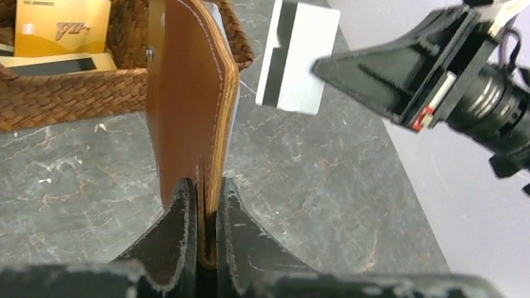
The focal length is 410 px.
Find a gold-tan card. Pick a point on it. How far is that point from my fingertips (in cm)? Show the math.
Where the fingertips would meet: at (209, 188), depth ≈ 14.9 cm
Gold-tan card: at (61, 22), depth ≈ 34.5 cm
Ahead = object depth - fingertip depth = 34.5 - 14.9 = 19.6 cm
Right of the fingertips ≈ -12.8 cm
Down from the fingertips ≈ -11.5 cm
Straight-line distance = √(ahead² + right² + down²) = √(19.6² + (-12.8)² + (-11.5)²) = 26.1 cm
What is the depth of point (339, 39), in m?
0.796
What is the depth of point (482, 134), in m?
0.331
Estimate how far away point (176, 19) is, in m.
0.148
